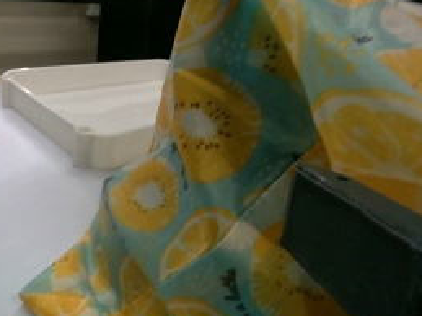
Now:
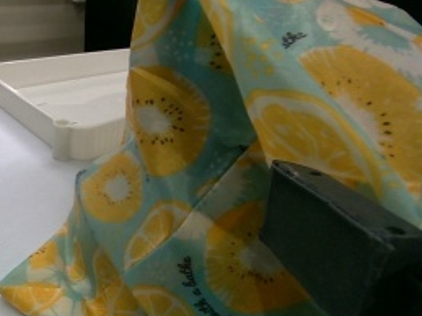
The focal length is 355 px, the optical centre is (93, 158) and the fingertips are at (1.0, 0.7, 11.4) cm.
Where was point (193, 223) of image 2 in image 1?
[238, 234]
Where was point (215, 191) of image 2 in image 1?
[264, 200]
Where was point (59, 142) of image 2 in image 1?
[80, 149]
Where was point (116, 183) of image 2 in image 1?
[147, 190]
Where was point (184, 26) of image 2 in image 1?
[237, 27]
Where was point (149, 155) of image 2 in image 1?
[192, 160]
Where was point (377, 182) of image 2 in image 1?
out of view
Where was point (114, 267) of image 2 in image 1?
[147, 278]
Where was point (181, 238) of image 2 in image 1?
[226, 249]
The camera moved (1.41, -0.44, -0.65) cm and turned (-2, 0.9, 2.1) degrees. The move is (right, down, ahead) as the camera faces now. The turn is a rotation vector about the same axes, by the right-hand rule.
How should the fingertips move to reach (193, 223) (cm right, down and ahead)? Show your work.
Match in image 1: (238, 234)
Lens distortion: small
With the camera's turn undone = (238, 234) rotated by (2, -0.9, -2.1) degrees = (233, 216)
Shift in x = 233 − 193 = 40 px
Pixels from centre = 233 − 93 = 140 px
Depth = (focal length × move right − pixels from centre × move ahead) / shift = (355 × 1.41 − 140 × (-0.65)) / 40 = (500.55 − (-91)) / 40 = 591.55 / 40 = 14.8 cm
Right of the camera = (x − centre x) × depth / focal length = (193 − 93) × 14.8 / 355 = 4.2 cm
Down from the camera = (y − centre y) × depth / focal length = (223 − 158) × 14.8 / 355 = 2.7 cm
Offset = (right, down, depth) − fingertips = (4.2, 2.7, 14.8) − (1.0, 0.7, 11.4) = (3.2, 2.0, 3.4) cm
Between the fingers? no
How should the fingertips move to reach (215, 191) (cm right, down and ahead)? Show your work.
Match in image 1: (264, 200)
Lens distortion: small
With the camera's turn undone = (264, 200) rotated by (2, -0.9, -2.1) degrees = (258, 181)
Shift in x = 258 − 215 = 43 px
Pixels from centre = 258 − 93 = 165 px
Depth = (focal length × move right − pixels from centre × move ahead) / shift = (355 × 1.41 − 165 × (-0.65)) / 43 = (500.55 − (-107.25)) / 43 = 607.8 / 43 = 14.1 cm
Right of the camera = (x − centre x) × depth / focal length = (215 − 93) × 14.1 / 355 = 4.8 cm
Down from the camera = (y − centre y) × depth / focal length = (191 − 158) × 14.1 / 355 = 1.3 cm
Offset = (right, down, depth) − fingertips = (4.8, 1.3, 14.1) − (1.0, 0.7, 11.4) = (3.8, 0.6, 2.7) cm
Between the fingers? no
